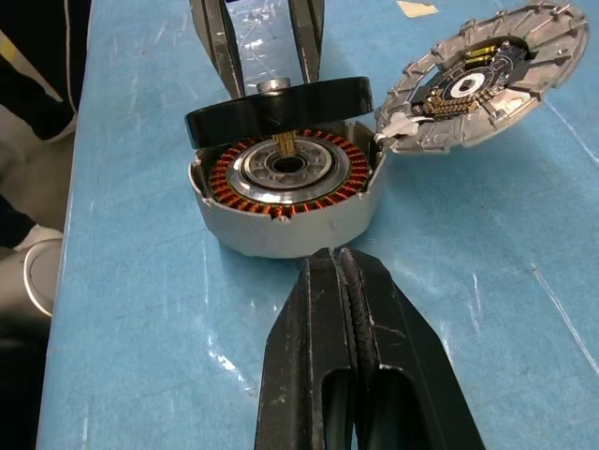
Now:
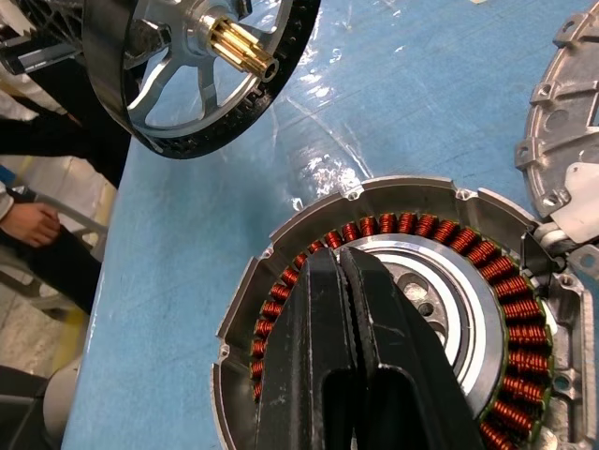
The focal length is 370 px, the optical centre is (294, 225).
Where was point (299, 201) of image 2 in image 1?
hidden
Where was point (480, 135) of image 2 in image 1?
hidden
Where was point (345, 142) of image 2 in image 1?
hidden
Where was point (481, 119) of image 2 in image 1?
hidden
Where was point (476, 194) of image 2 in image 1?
[351, 127]
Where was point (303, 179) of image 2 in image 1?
hidden
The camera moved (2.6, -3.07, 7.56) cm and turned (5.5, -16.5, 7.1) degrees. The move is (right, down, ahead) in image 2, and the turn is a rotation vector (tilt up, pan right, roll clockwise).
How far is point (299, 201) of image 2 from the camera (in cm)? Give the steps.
Match in image 1: hidden, so can't triangulate
Depth ~ 16.9 cm
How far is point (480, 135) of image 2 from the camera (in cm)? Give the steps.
Match in image 1: hidden, so can't triangulate
Depth ~ 14.6 cm
